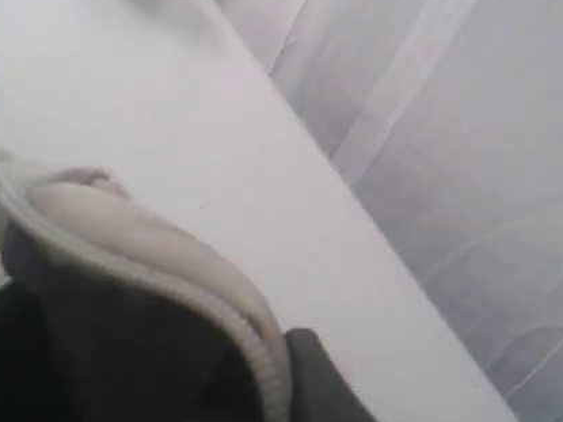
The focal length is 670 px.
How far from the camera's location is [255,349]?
0.349 feet

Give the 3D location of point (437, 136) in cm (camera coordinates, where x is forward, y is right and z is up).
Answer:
(82.4, 19.1, 9.1)

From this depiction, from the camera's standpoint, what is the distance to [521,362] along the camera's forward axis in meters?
0.744

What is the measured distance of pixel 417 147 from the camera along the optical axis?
2.792ft

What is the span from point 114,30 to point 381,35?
351 mm

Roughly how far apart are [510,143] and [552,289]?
16.3 centimetres

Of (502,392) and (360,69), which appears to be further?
(360,69)

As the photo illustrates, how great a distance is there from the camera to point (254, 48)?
1135mm

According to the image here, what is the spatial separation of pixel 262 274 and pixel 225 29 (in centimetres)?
51.8

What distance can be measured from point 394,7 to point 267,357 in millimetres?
844

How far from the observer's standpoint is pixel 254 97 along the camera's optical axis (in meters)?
0.892

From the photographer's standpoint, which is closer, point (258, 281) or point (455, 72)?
point (258, 281)

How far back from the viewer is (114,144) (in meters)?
0.666

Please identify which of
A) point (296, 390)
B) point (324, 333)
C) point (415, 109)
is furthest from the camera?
point (415, 109)

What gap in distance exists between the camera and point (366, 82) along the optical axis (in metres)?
0.920

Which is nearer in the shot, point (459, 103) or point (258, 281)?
point (258, 281)

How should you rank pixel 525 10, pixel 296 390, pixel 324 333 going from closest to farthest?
pixel 296 390, pixel 324 333, pixel 525 10

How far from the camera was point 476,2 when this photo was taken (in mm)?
780

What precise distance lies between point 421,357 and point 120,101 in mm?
414

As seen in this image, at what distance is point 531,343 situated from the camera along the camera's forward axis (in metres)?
0.735

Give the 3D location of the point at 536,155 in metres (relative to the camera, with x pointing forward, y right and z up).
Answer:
(0.720, 0.270, 0.059)

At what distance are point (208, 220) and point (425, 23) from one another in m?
0.398

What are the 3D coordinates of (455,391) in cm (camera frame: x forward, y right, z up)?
(63.8, 16.3, -16.9)
